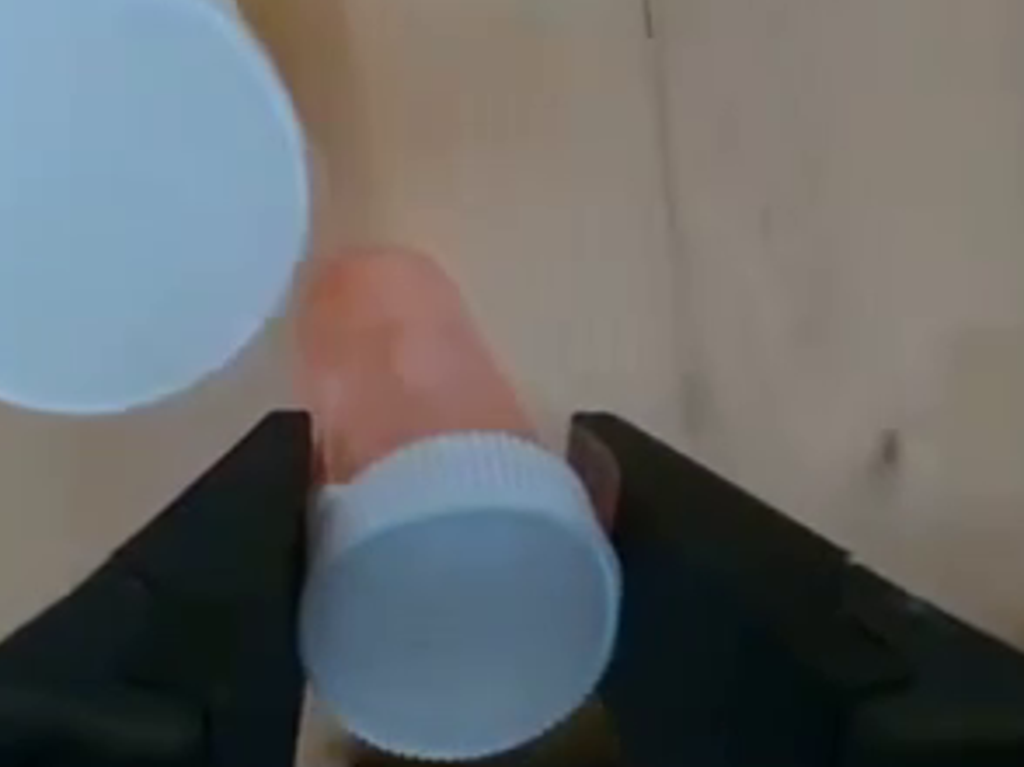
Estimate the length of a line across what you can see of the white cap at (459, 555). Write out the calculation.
Real size: about 2.5 cm
Endpoints: (459, 434), (459, 758)
Apparent size = 758 - 434 = 324 px
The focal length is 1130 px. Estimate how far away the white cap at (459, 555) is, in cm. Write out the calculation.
Depth = focal length * real size / apparent size = 1130 * 2.5 / 324 = 8.7 cm
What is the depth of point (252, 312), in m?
0.108
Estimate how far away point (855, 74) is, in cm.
17.8
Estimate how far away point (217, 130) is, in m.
0.103
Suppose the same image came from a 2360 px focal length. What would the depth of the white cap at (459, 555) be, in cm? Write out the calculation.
Depth = focal length * real size / apparent size = 2360 * 2.5 / 324 = 18.2 cm
